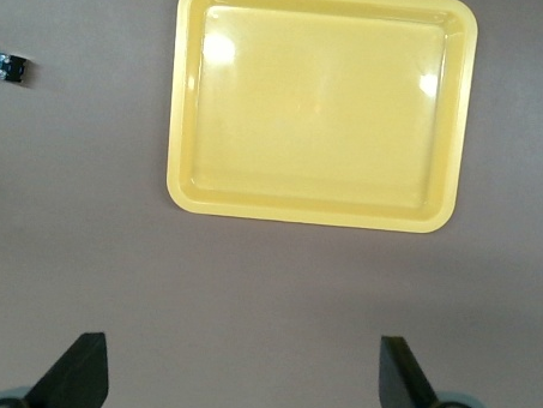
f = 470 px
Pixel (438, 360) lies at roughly 0.594 meters from the camera.
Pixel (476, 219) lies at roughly 0.562 meters from the camera.
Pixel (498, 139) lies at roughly 0.545 meters from the camera.
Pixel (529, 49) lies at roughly 0.526 meters from the camera.
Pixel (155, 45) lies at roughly 0.536 meters from the camera.
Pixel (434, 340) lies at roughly 0.590 meters from the camera.
